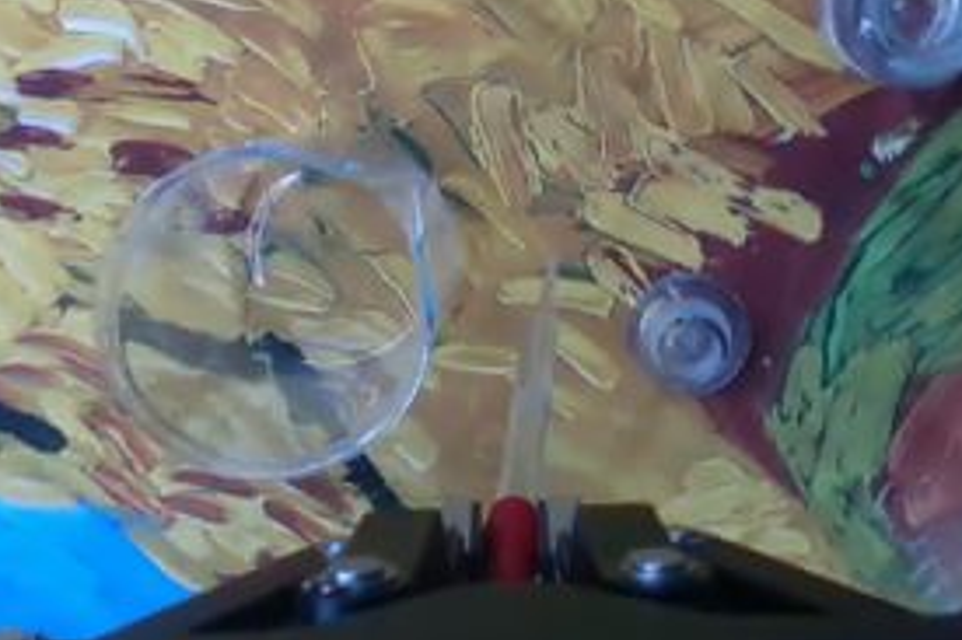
How far off is the small vial seen at (697, 337) from whoever took this picture? A rough figure will do. Don't use digits. forty-eight centimetres
What's the actual width across the small vial seen at (697, 337)? A rough figure will do. Don't use digits. four centimetres
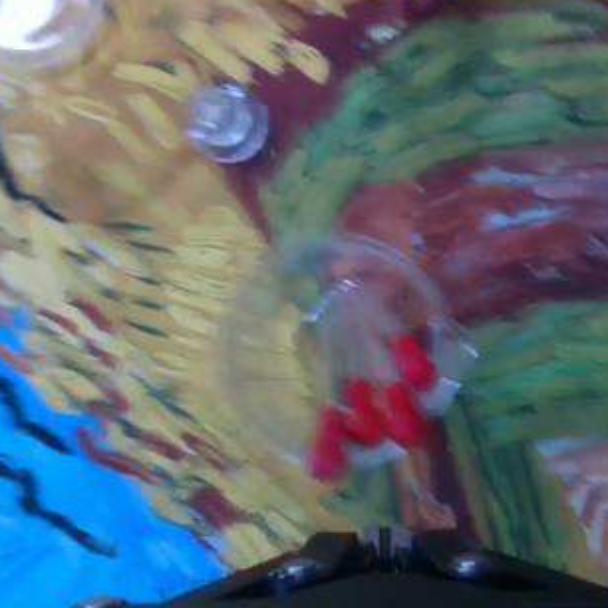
How far off is the vial seen at (227, 124) from whoever took this picture? A rough figure will do. Don't use digits. forty-three centimetres
What's the actual width across the vial seen at (227, 124)? A rough figure will do. Don't use digits. four centimetres
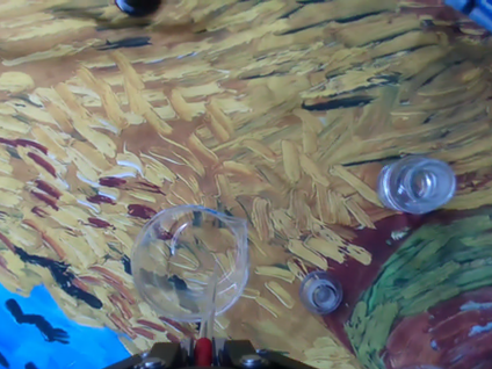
How far off is the small vial seen at (323, 292) from whoever took this picture? A rough figure will do. Don't use digits. forty-seven centimetres
